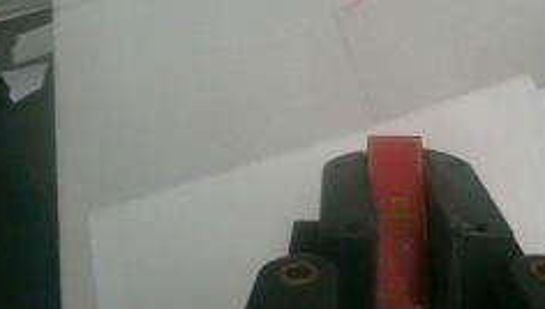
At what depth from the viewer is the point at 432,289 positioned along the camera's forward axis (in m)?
0.082

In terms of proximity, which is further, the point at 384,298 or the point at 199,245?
the point at 199,245

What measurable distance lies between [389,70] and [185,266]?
0.307 feet

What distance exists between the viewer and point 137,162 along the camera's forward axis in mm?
176

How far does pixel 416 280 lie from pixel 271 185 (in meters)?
0.081

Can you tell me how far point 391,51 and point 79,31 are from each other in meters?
0.122

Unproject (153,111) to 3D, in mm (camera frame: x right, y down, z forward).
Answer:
(-41, -15, 185)

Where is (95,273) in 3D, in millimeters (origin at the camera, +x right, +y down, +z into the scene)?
(-52, 36, 159)

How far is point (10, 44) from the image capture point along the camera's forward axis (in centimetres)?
115.5

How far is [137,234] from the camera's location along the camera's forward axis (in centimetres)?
16.3

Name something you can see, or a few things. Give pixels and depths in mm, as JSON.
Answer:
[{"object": "sheet", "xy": [206, 236], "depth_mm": 157}]

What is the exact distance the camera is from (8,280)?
0.170 m

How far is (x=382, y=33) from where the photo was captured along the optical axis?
0.182 meters

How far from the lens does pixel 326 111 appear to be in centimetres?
17.1

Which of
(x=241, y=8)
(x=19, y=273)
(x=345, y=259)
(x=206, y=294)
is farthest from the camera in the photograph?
(x=241, y=8)

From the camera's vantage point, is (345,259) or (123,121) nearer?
(345,259)

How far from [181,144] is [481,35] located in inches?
4.43

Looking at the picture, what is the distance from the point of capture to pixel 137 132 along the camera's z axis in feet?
0.597
